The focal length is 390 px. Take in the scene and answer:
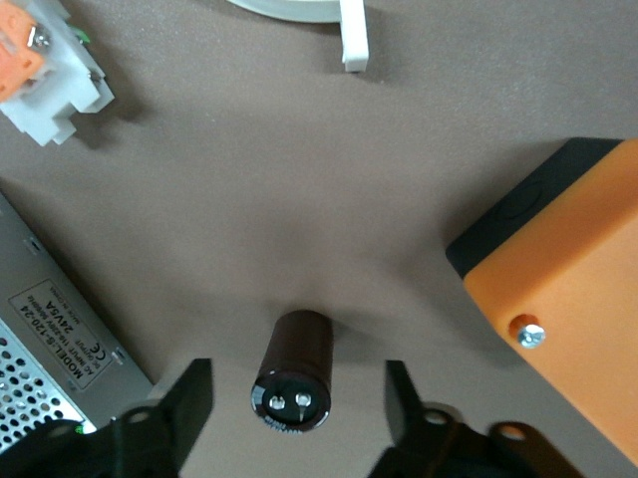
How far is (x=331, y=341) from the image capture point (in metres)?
0.17

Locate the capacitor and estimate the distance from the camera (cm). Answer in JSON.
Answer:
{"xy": [292, 370], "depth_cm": 13.7}

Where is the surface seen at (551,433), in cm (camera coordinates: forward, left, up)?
(19.1, -11.5, -9.5)

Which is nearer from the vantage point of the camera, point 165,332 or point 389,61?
point 389,61

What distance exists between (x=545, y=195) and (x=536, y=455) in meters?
0.08

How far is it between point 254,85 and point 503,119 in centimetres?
9.8

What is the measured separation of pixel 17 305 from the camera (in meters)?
0.15

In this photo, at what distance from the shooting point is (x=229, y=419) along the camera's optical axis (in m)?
0.20

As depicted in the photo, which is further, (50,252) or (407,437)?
(50,252)

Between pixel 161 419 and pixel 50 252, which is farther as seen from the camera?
pixel 50 252

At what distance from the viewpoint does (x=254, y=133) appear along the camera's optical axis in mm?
156

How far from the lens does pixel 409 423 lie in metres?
0.12

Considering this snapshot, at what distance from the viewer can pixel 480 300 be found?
11.9cm

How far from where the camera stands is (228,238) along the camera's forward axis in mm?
171

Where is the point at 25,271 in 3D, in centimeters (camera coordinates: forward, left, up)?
(16.1, 12.5, -1.2)

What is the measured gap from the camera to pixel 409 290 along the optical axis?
0.17 meters

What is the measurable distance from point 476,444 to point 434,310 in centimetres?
7.4
